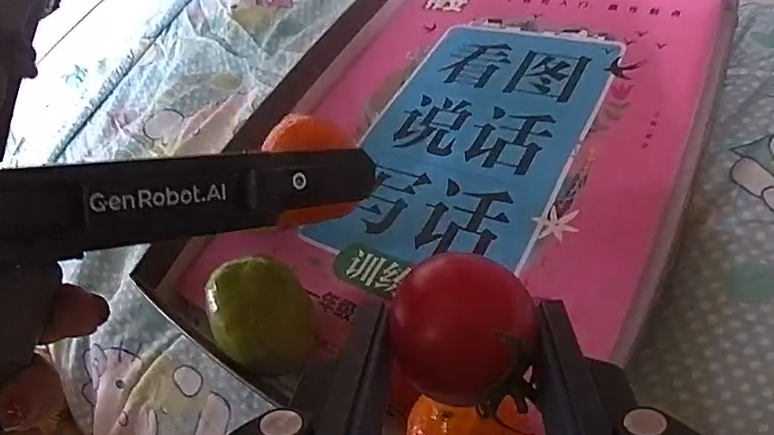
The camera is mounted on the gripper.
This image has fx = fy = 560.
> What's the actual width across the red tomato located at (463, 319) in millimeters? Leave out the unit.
30
